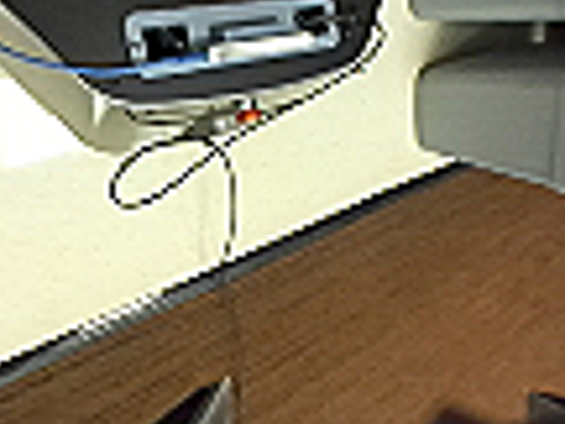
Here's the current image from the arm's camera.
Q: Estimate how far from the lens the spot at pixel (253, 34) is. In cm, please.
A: 42.4 centimetres
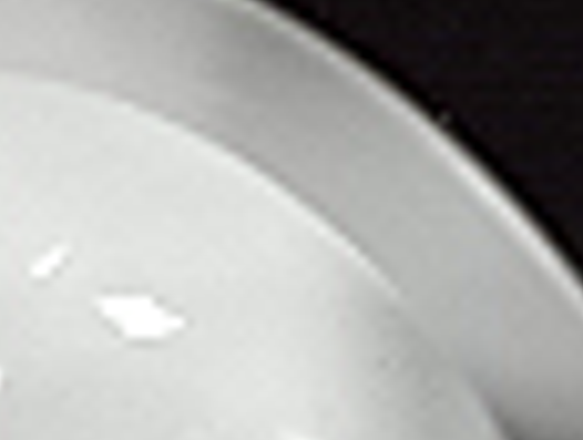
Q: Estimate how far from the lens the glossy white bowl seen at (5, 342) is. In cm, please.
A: 18.5 centimetres
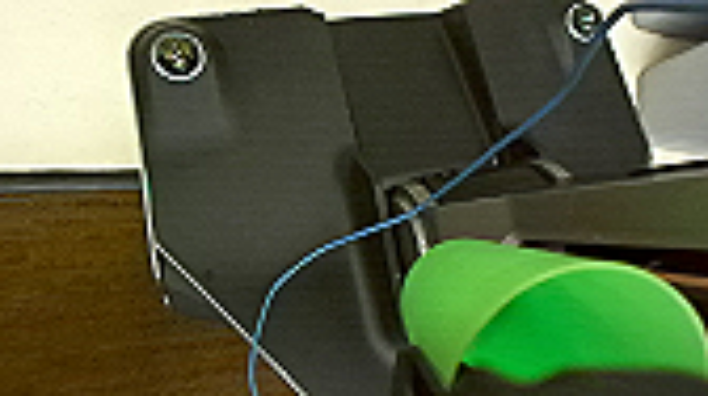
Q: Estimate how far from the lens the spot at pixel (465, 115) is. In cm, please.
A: 50.7 centimetres
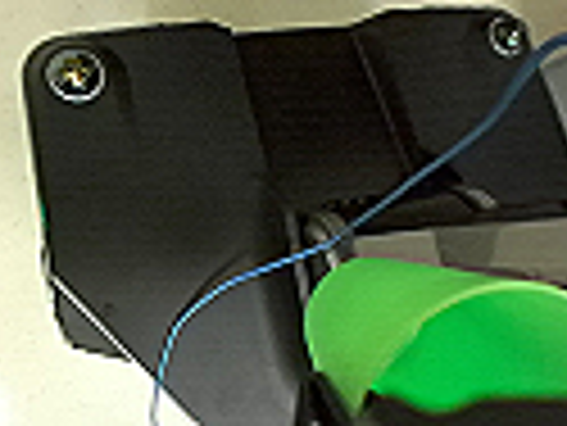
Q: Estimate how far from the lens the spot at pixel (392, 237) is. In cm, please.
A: 30.5 centimetres
